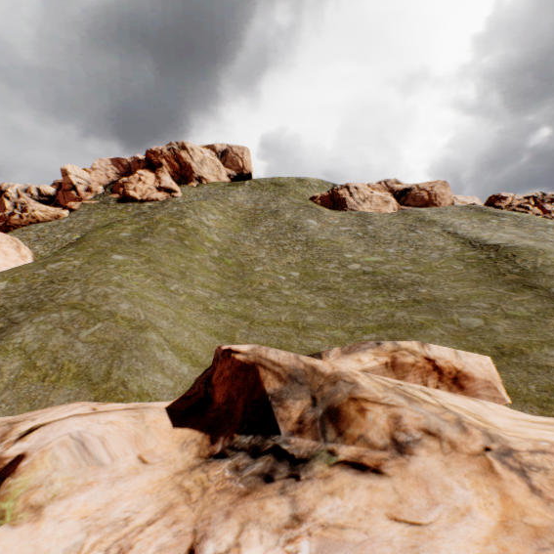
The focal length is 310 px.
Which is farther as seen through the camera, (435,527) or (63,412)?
(63,412)

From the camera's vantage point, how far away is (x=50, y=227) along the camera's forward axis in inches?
2009

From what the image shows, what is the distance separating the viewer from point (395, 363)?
10.9 metres

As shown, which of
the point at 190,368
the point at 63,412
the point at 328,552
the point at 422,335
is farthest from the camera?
the point at 422,335

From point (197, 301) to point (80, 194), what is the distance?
2461 inches

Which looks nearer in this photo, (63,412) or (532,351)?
(63,412)

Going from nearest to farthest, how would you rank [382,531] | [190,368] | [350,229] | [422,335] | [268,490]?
[382,531]
[268,490]
[190,368]
[422,335]
[350,229]

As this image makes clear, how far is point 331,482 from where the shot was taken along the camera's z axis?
6035 millimetres

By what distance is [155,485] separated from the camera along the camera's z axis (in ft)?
23.5

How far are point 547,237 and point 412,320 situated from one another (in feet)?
78.4

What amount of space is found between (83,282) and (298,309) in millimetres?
13486

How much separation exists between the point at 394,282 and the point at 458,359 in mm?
13518

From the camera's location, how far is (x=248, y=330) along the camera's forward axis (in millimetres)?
18320

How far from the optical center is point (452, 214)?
147 ft

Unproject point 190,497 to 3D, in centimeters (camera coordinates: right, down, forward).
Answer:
(-181, 459, 646)

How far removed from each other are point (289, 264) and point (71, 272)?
1817 centimetres

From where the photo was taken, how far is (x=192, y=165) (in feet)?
238

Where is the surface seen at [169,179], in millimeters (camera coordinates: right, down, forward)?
(-23423, -21328, 68534)

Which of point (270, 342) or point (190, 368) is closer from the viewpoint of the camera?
point (190, 368)

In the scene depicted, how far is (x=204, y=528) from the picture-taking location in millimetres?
5405

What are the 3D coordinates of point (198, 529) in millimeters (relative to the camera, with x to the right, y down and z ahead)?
(-1367, 4410, 5433)

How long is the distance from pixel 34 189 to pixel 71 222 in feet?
98.1

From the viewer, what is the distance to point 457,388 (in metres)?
11.0
